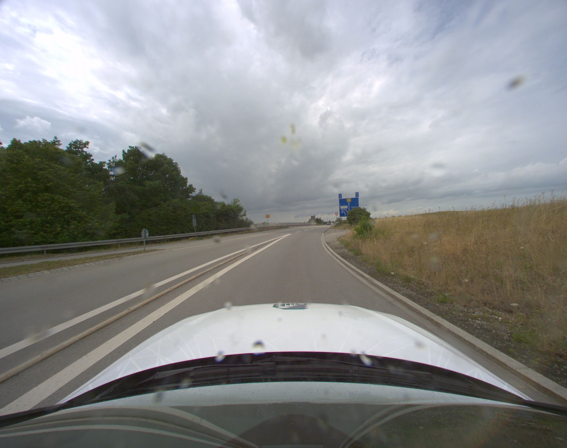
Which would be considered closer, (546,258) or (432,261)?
(546,258)

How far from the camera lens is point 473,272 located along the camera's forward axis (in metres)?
4.18

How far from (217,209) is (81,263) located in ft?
79.8

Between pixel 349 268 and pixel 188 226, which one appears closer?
pixel 349 268

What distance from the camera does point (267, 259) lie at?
9205 mm

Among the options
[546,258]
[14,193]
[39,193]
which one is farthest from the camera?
[39,193]

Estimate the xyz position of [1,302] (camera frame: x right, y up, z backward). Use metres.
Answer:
(-6.14, -1.68, -4.55)

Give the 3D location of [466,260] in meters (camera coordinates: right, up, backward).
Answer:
(4.24, -0.88, -5.02)

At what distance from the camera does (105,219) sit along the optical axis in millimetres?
18322

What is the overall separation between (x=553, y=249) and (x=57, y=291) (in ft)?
36.1

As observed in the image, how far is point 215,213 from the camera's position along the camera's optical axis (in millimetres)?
32500

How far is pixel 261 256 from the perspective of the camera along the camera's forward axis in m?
10.4

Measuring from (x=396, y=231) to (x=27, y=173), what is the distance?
27476 mm

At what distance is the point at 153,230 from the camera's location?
83.5 ft

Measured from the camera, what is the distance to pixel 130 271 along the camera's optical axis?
24.5ft

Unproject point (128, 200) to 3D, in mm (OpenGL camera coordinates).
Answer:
(-19372, 2645, -25810)

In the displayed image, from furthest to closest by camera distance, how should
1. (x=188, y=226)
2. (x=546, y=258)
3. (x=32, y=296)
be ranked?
(x=188, y=226) > (x=32, y=296) > (x=546, y=258)

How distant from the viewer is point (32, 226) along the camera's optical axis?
13972 millimetres

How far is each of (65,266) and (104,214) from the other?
48.3ft

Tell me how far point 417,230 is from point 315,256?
4.82 metres

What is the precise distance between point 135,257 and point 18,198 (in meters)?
11.4

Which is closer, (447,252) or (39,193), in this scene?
(447,252)

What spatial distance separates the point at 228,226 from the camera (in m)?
35.8
